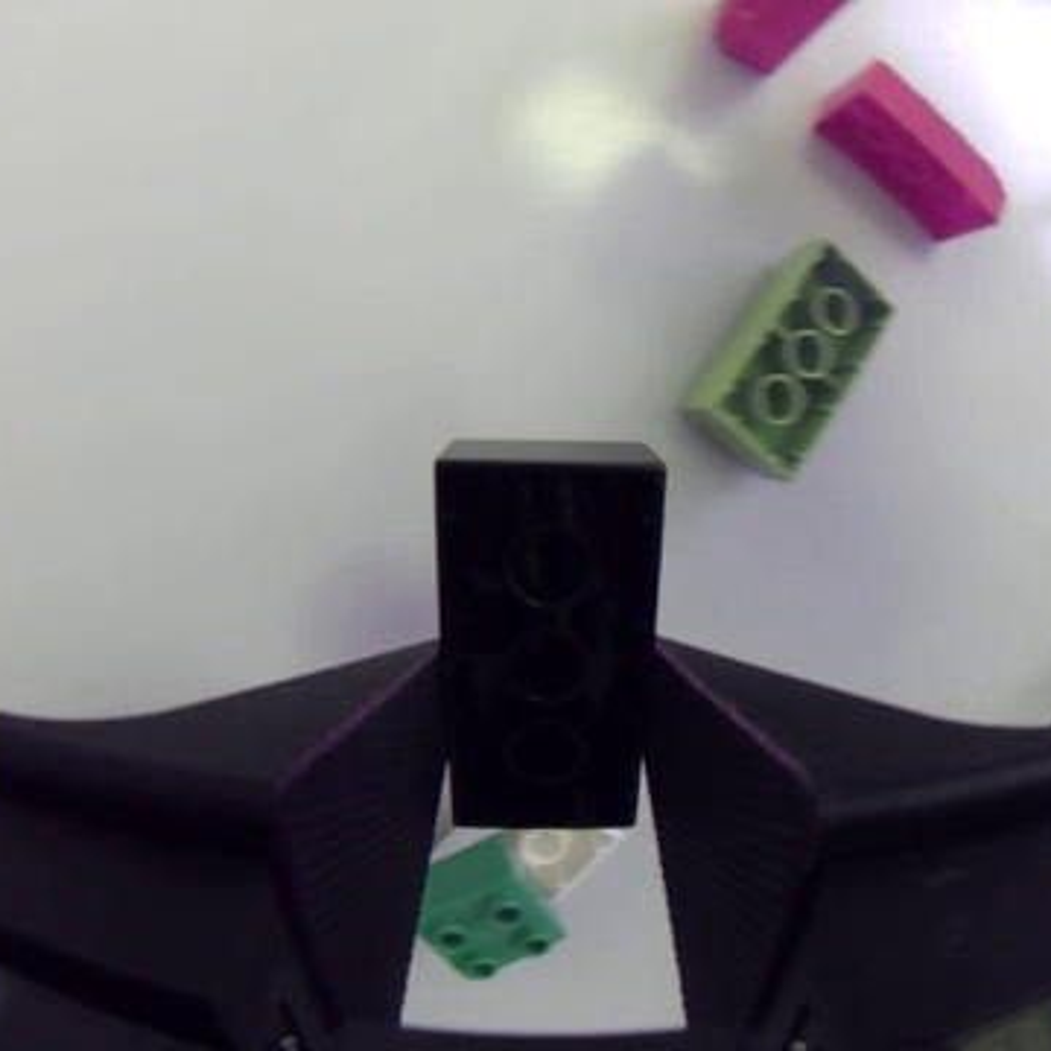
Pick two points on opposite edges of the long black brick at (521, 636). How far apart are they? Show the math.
Real size ~ 3.3 cm
Opposite edges: (439, 636), (652, 636)
Apparent size = 652 - 439 = 213 px
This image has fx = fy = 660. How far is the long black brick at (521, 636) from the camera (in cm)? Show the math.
Depth = focal length * real size / apparent size = 660 * 3.3 / 213 = 10.2 cm
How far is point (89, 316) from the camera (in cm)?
15.2
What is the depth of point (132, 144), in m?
0.15
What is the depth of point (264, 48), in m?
0.15
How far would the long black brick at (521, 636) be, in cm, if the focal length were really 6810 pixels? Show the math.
Depth = focal length * real size / apparent size = 6810 * 3.3 / 213 = 105.5 cm
